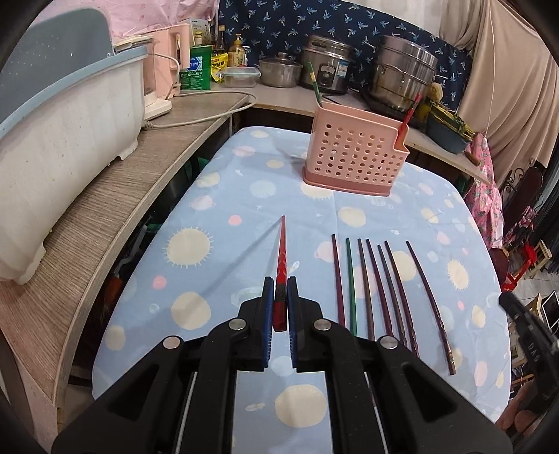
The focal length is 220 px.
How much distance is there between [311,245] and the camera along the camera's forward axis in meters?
0.301

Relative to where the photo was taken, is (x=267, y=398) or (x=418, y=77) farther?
(x=418, y=77)

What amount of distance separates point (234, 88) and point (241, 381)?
87.1 centimetres

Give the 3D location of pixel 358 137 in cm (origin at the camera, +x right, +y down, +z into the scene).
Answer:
(12.7, -14.6, 31.2)

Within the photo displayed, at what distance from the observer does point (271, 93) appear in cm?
68.4

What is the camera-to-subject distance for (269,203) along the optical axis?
0.346 m

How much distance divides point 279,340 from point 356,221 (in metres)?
0.224

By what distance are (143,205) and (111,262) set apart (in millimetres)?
86

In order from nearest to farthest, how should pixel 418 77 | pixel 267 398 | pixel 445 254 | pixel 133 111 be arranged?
pixel 267 398
pixel 133 111
pixel 445 254
pixel 418 77

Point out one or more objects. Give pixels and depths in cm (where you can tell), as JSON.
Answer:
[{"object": "dark red chopstick", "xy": [434, 307], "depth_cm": 24.6}, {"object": "bright red chopstick", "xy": [281, 251]}, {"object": "pink perforated basket", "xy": [353, 157], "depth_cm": 34.3}]

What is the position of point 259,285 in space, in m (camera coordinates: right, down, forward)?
(-0.025, 0.071, 0.253)

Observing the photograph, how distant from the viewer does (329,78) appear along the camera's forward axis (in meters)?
0.728

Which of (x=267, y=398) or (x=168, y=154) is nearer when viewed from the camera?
(x=267, y=398)

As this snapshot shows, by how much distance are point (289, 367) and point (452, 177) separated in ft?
3.388

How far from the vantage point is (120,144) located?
251 mm

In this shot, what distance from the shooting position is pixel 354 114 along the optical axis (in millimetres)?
337

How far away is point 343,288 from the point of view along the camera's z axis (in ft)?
0.856

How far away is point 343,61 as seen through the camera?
0.677 metres
